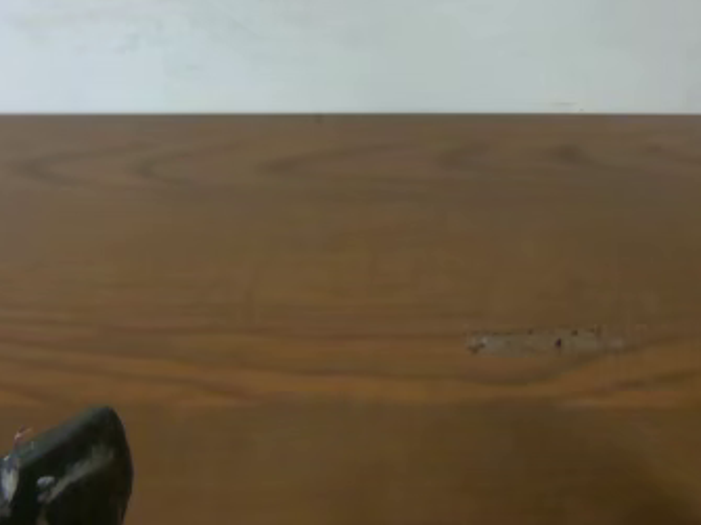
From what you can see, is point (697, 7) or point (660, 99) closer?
point (697, 7)

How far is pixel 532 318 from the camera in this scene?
37.1cm

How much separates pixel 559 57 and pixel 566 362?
0.31 meters

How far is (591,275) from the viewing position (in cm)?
39.8

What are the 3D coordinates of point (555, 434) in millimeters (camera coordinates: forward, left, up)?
(304, -94, -79)

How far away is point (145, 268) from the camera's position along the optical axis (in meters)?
0.45

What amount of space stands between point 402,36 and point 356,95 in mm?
66

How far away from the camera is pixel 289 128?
608mm

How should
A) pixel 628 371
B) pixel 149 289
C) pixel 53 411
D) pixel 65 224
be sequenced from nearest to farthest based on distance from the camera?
pixel 628 371
pixel 53 411
pixel 149 289
pixel 65 224

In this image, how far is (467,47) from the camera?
1.809 ft

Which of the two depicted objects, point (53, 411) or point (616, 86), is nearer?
point (53, 411)

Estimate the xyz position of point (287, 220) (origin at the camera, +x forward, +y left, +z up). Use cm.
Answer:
(48.0, 4.1, 2.9)

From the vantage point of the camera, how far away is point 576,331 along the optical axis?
358mm

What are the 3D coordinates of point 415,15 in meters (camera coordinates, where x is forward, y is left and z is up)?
(0.544, -0.054, 0.202)

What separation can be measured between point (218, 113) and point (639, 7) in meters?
0.38

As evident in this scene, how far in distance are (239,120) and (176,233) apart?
186 mm

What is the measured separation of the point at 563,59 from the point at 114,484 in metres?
0.54

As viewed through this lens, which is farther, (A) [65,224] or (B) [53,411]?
(A) [65,224]

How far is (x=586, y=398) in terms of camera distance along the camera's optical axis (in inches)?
12.56

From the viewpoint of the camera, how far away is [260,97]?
607 millimetres

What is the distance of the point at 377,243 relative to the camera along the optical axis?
44.8cm

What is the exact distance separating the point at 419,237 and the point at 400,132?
0.17m

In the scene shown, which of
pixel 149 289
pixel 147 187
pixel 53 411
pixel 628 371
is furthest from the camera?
pixel 147 187
